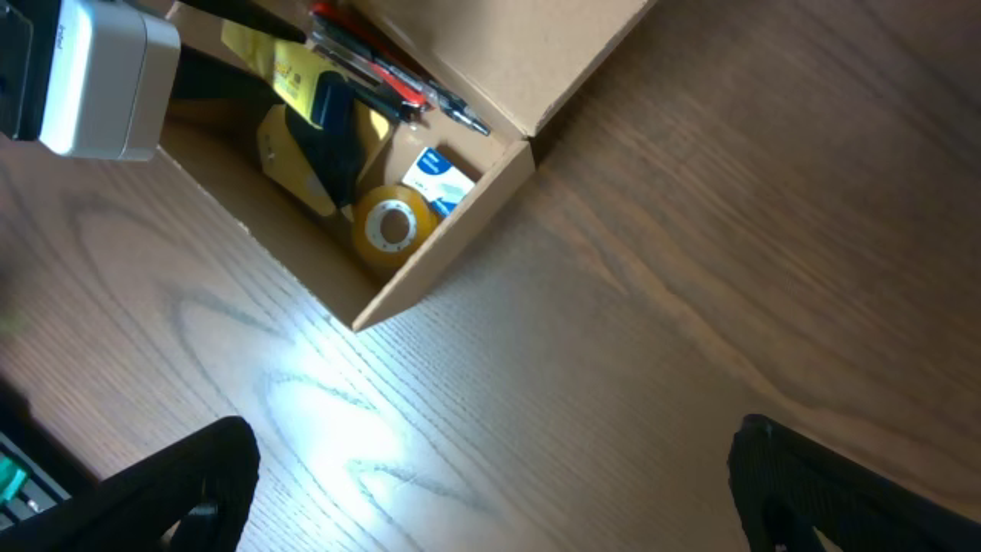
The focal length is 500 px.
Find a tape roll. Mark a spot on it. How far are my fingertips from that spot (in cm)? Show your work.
Where the fingertips would meet: pixel (485, 456), depth ≈ 9.5 cm
Tape roll: pixel (396, 201), depth ≈ 33.1 cm
Ahead = object depth - fingertip depth = 33.1 - 9.5 = 23.6 cm
Right of the fingertips ≈ -5.9 cm
Down from the fingertips ≈ -8.3 cm
Straight-line distance = √(ahead² + right² + down²) = √(23.6² + (-5.9)² + (-8.3)²) = 25.7 cm
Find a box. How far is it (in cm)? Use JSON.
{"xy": [512, 51], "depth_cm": 23.6}
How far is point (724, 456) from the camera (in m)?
0.333
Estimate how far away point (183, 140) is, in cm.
30.5
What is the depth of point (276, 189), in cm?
35.5
